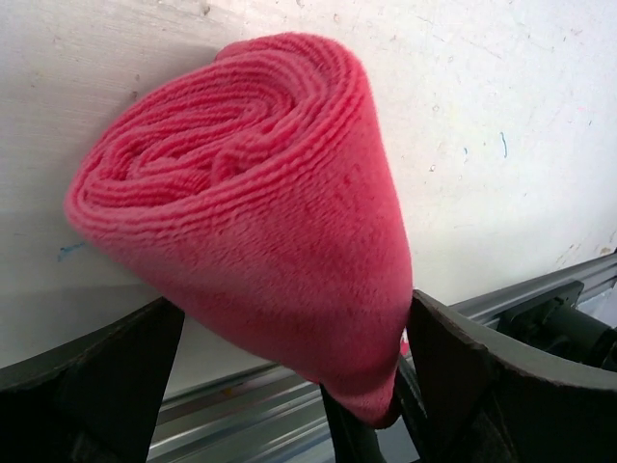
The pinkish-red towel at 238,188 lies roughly 8.3 cm from the fingertips.
